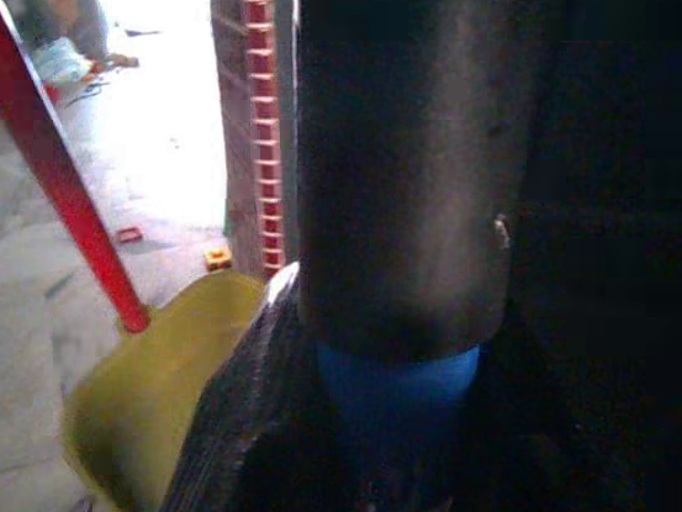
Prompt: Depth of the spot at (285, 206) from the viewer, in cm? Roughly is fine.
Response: 51 centimetres

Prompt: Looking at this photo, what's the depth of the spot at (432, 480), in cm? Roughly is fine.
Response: 7 centimetres

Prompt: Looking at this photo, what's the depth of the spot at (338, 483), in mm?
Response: 68 millimetres

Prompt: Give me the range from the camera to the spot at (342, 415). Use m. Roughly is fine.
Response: 0.06 metres

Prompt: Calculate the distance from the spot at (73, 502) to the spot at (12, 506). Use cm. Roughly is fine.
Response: 10 centimetres

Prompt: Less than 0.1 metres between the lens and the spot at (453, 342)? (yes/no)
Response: Yes

